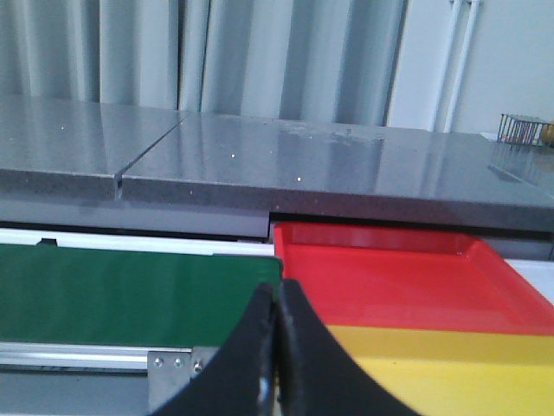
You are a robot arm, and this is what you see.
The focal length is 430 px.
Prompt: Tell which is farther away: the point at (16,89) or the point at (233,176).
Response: It's the point at (16,89).

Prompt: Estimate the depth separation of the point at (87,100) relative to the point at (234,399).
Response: The point at (87,100) is 113.5 cm farther back.

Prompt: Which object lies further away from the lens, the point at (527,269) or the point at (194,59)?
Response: Probably the point at (194,59).

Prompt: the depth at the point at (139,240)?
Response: It's 64.3 cm away.

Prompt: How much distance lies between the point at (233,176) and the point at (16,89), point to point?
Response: They're about 89.4 cm apart.

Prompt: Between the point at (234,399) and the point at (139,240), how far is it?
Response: I get 61.2 cm.

